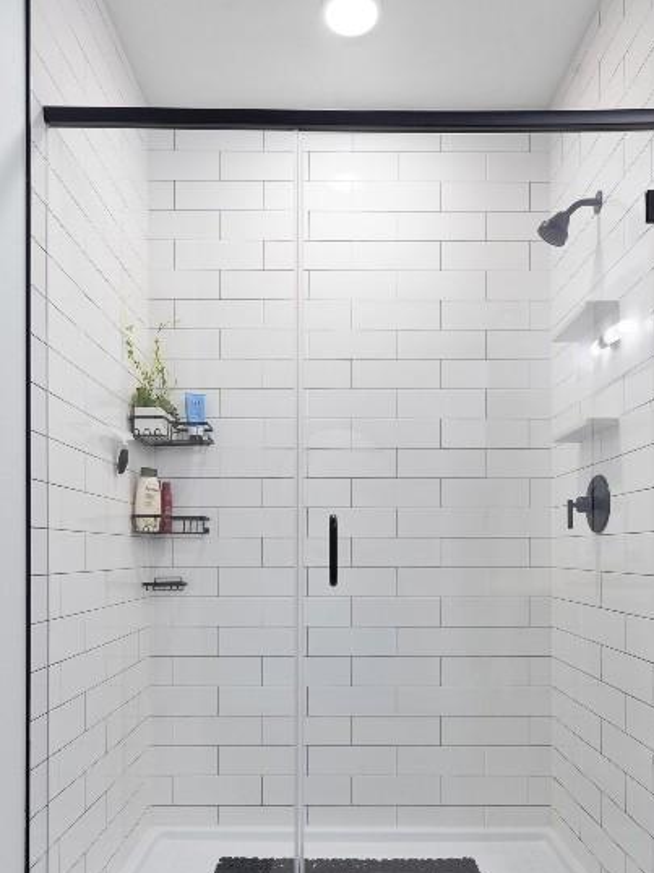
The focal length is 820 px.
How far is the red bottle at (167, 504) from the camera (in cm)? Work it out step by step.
Opposite edges: (167, 481), (166, 534)
True size ≈ 14.1 cm
Size in pixels = √((167 − 166)² + (534 − 481)²) = 53 px
Distance = focal length × true size / size in pixels = 820 × 14.1 / 53 = 218.2 cm
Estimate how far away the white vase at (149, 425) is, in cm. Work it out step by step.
Opposite edges: (130, 421), (172, 421)
True size ≈ 11.1 cm
Size in pixels = 172 − 130 = 42 px
Distance = focal length × true size / size in pixels = 820 × 11.1 / 42 = 216.7 cm
